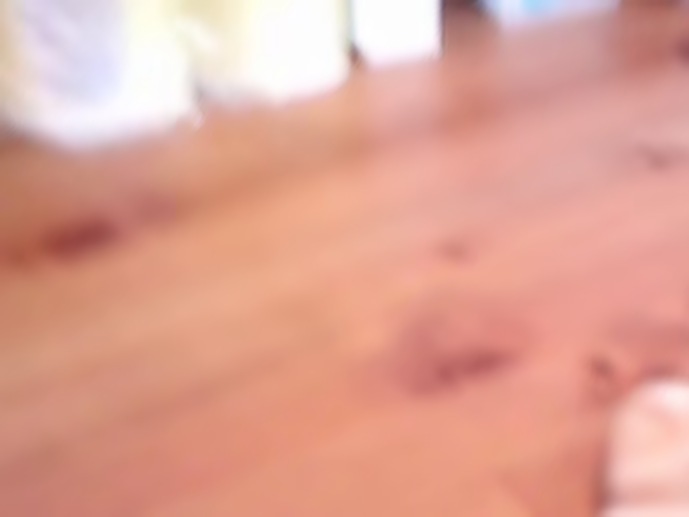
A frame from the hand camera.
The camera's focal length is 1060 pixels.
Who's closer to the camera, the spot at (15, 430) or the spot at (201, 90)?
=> In this photo, of the spot at (15, 430) and the spot at (201, 90), the one closer to the camera is the spot at (15, 430).
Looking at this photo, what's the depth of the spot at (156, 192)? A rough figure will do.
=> Along the camera's viewing axis, the spot at (156, 192) is 61 cm out.
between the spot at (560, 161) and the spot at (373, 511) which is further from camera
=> Between the spot at (373, 511) and the spot at (560, 161), the one that lies farther from the camera is the spot at (560, 161).
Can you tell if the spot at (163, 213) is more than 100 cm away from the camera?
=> No
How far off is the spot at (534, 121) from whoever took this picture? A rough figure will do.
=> The depth at the spot at (534, 121) is 64 cm.
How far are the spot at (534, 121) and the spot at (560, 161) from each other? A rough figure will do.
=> The distance from the spot at (534, 121) to the spot at (560, 161) is 5 cm.
